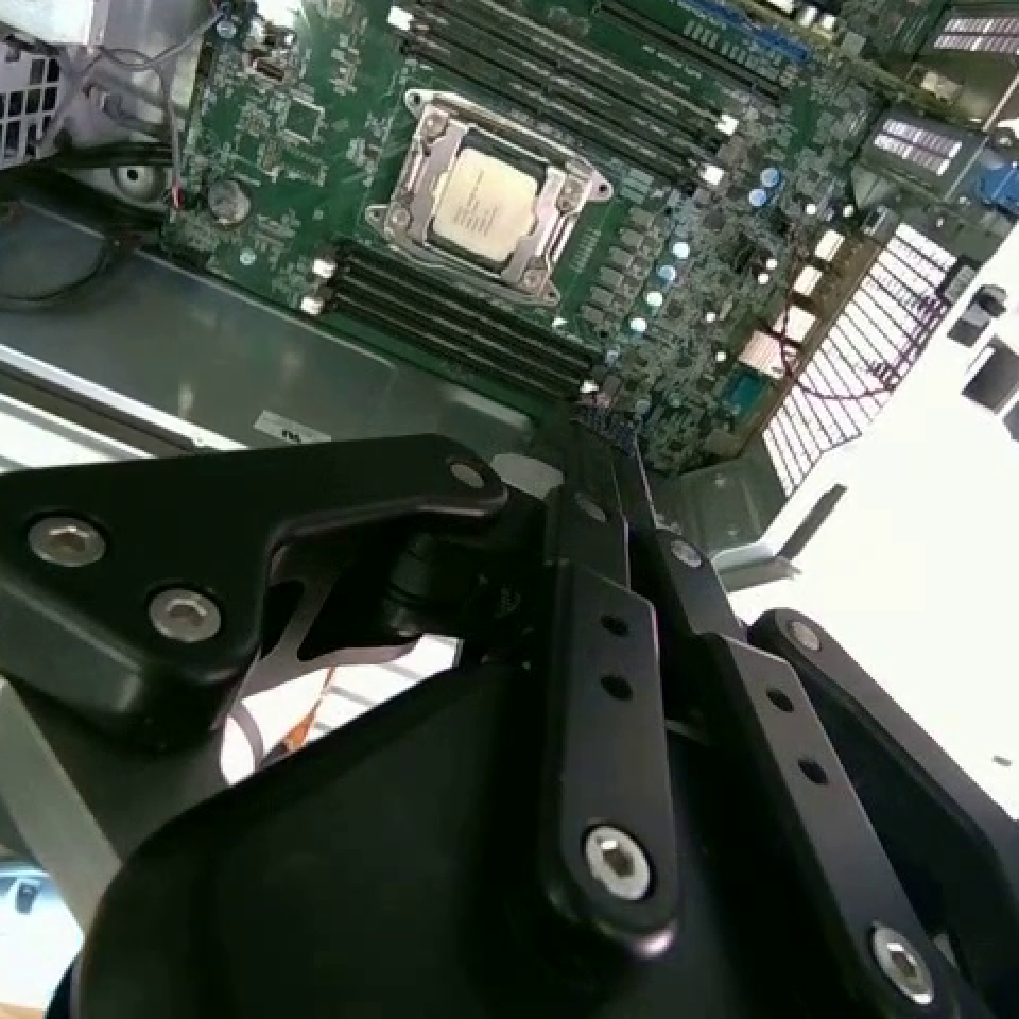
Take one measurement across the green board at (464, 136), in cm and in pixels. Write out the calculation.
Physical size ≈ 27.5 cm
Endpoints: (235, 38), (793, 278)
Apparent size = √((793 - 235)² + (278 - 38)²) = 607 px
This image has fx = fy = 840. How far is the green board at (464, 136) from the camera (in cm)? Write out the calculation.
Distance = focal length × physical size / apparent size = 840 × 27.5 / 607 = 38.1 cm
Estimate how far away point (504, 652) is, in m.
0.10
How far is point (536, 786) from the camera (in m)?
0.07
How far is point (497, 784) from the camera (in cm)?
7.6
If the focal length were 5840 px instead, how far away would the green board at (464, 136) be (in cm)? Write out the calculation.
Distance = focal length × physical size / apparent size = 5840 × 27.5 / 607 = 264.6 cm
